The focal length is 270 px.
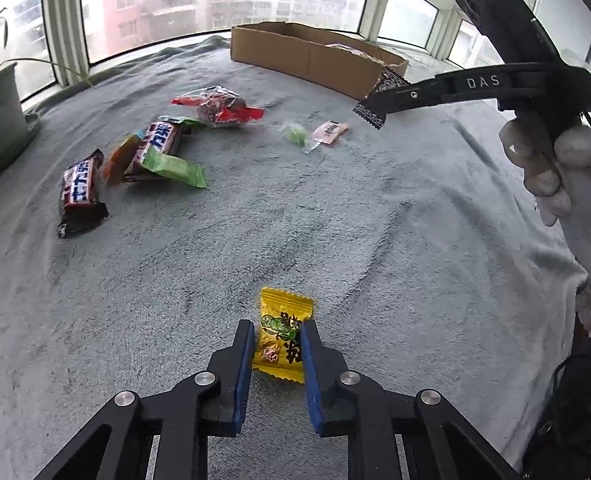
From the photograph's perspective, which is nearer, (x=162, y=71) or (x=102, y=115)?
(x=102, y=115)

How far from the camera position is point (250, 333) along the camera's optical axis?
0.102 metres

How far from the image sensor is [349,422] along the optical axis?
2.37 inches

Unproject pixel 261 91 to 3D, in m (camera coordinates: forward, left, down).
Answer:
(0.287, 0.038, -0.182)

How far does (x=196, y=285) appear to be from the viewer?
0.133m

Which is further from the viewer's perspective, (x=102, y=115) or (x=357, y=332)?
(x=102, y=115)

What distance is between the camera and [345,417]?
0.061 metres

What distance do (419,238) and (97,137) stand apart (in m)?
0.310

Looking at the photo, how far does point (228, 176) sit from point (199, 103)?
0.096m

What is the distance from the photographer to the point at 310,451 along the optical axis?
93mm

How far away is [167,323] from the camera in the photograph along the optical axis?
11.8cm

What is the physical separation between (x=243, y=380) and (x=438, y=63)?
140.7 centimetres

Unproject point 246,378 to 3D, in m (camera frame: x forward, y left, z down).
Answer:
(0.082, 0.016, 0.047)

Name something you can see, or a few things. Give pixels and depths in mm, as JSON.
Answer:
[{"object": "green packet", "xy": [176, 169], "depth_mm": 162}, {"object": "red-ended bag", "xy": [220, 106], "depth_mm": 203}, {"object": "grey blanket", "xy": [326, 232], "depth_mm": 170}, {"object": "cardboard box", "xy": [308, 54], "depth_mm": 298}, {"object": "yellow candy packet", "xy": [282, 333], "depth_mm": 116}]

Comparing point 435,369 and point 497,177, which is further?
point 497,177

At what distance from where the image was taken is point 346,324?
13.4 centimetres

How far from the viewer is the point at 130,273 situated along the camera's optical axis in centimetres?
12.9

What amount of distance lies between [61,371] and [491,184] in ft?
1.412
